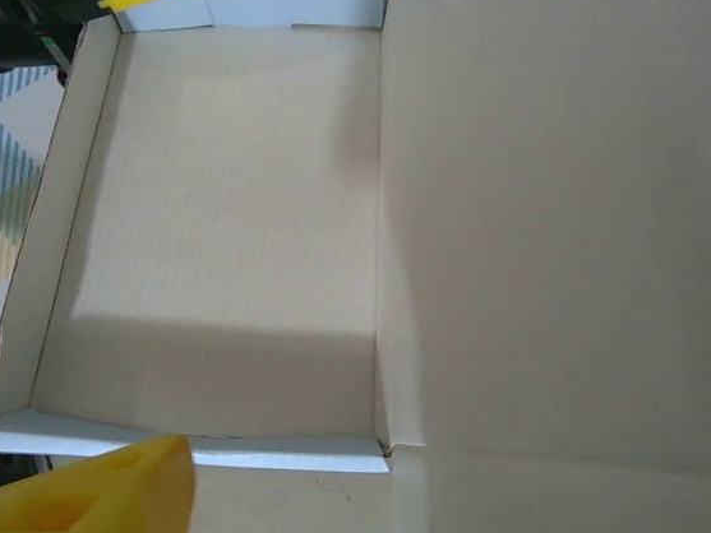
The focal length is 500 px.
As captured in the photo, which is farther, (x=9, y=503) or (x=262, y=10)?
(x=262, y=10)

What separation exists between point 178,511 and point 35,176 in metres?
0.684

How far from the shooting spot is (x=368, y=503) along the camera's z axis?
301 mm

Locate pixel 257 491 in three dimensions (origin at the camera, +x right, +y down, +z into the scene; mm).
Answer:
(-67, 153, 335)

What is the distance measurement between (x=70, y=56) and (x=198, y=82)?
0.057 meters

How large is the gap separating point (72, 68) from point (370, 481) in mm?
277

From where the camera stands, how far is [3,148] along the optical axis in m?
0.599

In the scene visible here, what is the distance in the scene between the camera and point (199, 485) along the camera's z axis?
35.7cm

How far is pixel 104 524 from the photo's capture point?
6.1 centimetres

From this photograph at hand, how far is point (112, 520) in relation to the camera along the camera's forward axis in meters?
0.062

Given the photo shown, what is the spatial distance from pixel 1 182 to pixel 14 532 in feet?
2.264

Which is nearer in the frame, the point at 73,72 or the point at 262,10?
the point at 73,72

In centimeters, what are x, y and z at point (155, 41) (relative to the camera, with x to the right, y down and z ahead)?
(-10.4, -11.7, 25.7)

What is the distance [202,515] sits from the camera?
0.337 m

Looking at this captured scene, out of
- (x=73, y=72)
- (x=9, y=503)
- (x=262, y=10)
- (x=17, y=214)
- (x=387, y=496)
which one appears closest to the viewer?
(x=9, y=503)

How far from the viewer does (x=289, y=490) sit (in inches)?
12.89

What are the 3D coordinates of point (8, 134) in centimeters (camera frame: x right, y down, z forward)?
(-42.7, -16.3, 59.9)

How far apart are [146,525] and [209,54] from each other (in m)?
0.239

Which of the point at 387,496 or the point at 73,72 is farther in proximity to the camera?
the point at 387,496

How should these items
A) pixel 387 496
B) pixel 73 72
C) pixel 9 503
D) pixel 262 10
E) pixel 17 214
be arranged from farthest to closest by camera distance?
pixel 17 214, pixel 387 496, pixel 262 10, pixel 73 72, pixel 9 503

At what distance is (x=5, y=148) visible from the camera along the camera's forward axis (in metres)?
0.601

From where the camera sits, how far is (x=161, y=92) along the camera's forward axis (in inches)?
9.76

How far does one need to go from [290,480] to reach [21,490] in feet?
0.942
